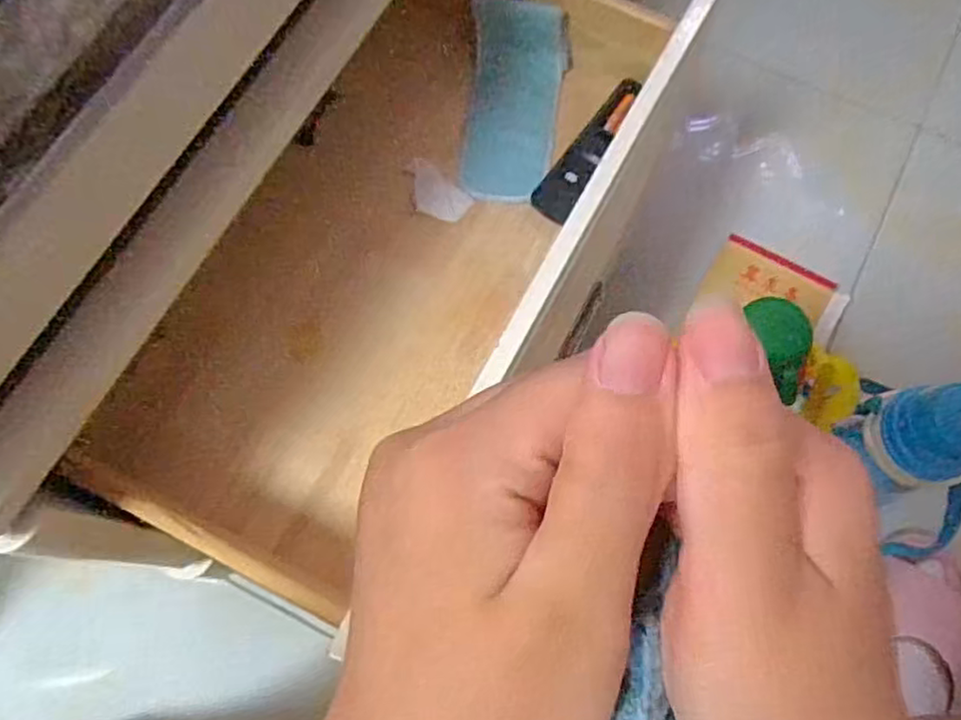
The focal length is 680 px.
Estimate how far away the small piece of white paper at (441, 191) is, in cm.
57.3
